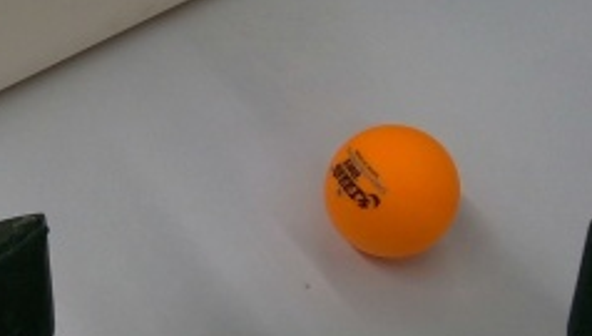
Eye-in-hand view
Prompt: Find the depth of the ball @ [391, 190].
1. 15.0 centimetres
2. 25.7 centimetres
Response: 1

Prompt: Are the camera and the spot at [468, 143] separated by more than 10 centimetres?
1. No
2. Yes
Response: 2

Prompt: Could you estimate how far the spot at [439, 172] is from the camera?
1. 15.6 centimetres
2. 63.0 centimetres
3. 31.3 centimetres
Response: 1

Prompt: I need to know which of the spot at [386, 222] and the spot at [215, 41] is farther from the camera.
1. the spot at [386, 222]
2. the spot at [215, 41]
Response: 2

Prompt: Checking: how far is the spot at [304, 267] from my camera right now?
1. 34.3 centimetres
2. 17.3 centimetres
Response: 2

